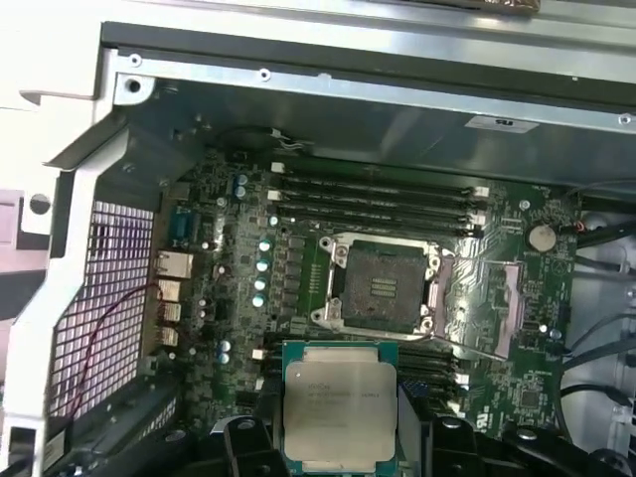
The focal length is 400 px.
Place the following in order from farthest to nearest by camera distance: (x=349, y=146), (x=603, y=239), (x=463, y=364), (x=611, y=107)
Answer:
(x=603, y=239)
(x=463, y=364)
(x=349, y=146)
(x=611, y=107)

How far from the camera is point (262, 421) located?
11.8 cm

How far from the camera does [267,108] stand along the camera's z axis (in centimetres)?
20.5

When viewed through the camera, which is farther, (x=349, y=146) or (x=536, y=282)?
(x=536, y=282)

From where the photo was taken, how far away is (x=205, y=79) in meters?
0.151

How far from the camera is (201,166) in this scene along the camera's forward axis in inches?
11.92

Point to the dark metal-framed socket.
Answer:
[383, 288]

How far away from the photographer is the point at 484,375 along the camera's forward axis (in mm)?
301

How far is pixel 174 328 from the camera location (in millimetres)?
288

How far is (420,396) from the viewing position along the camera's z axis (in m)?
0.135

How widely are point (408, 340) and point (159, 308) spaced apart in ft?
0.612

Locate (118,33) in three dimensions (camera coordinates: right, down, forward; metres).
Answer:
(-0.075, -0.081, 0.149)

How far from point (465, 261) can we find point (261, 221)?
0.158 metres

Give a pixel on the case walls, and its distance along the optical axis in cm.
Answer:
[299, 89], 15.1 cm

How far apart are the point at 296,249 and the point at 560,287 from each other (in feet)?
0.674

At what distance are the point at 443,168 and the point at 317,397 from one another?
203 millimetres

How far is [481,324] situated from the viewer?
0.301 metres

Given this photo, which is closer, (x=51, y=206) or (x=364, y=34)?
(x=51, y=206)

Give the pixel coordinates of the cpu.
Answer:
(338,411)

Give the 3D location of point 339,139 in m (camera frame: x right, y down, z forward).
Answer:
(0.014, -0.065, 0.245)
